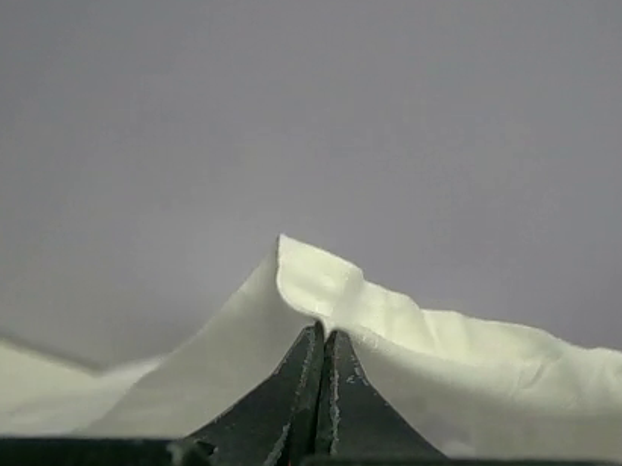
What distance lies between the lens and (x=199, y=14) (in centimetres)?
45.1

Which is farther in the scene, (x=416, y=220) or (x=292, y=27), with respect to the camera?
(x=416, y=220)

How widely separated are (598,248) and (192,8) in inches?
19.00

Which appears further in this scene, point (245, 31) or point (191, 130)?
point (191, 130)

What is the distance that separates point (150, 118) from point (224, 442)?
1.494 ft

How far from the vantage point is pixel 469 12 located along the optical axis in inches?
18.31

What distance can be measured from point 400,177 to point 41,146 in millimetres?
310

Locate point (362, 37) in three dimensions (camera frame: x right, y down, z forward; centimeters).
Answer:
(4.1, -15.3, 47.1)

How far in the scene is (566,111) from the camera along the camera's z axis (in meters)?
0.527

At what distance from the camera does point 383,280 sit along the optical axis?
63.9 cm

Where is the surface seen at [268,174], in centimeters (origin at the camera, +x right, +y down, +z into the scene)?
(-3.7, -5.2, 54.2)

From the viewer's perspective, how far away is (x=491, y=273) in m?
0.647

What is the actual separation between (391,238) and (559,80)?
0.214m

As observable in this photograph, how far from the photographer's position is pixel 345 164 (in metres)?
0.542

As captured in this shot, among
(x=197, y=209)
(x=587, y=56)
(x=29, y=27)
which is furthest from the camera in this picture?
(x=197, y=209)

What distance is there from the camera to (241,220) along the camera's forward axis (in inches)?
22.52

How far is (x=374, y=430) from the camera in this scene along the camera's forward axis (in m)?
0.082
